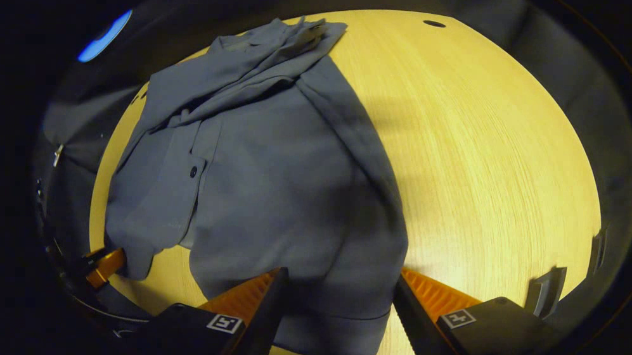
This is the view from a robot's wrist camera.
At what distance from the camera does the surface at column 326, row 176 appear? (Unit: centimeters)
16.0
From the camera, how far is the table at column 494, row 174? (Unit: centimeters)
13.2
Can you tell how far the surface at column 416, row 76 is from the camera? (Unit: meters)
0.197
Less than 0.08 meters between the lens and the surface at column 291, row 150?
No
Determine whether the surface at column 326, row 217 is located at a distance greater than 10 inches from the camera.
No
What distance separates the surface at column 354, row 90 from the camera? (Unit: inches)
7.6
